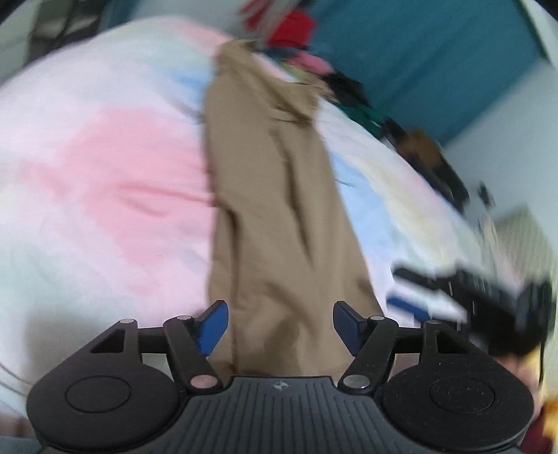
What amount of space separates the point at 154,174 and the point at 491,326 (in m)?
0.359

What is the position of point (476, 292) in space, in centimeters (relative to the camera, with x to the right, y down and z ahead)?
(16.7, 4.2, 17.3)

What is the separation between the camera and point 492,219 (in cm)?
132.7

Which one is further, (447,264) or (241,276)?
(447,264)

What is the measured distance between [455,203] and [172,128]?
6.170 ft

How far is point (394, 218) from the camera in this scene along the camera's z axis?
0.501 meters

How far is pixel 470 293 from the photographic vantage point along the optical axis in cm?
17.8

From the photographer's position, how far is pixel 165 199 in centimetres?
20.5

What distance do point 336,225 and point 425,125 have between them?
2.050 m

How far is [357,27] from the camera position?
118.5 centimetres

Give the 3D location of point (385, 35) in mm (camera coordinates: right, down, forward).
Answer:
(699, -1392, 1208)

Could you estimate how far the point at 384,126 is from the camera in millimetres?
1384

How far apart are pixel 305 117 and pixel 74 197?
401 mm

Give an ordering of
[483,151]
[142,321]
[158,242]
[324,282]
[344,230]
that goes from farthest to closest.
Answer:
[483,151], [344,230], [324,282], [158,242], [142,321]

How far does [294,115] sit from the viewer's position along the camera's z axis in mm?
420

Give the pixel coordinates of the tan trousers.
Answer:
(279,210)

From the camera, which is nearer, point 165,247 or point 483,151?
point 165,247

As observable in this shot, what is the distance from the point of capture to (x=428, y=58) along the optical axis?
1278 mm
